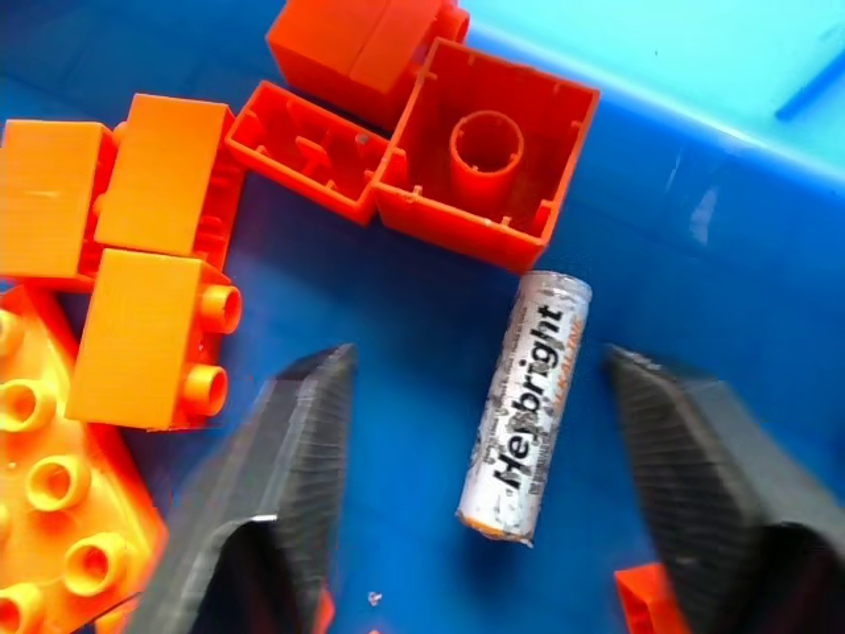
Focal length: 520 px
A straight line from the upturned orange brick at (481, 152) to the battery at (524, 403) would be 5 centimeters long.
In the real world, the longest dimension of the battery at (524, 403) is about 5 centimeters.
The battery at (524, 403) sits 10 centimeters from the camera.
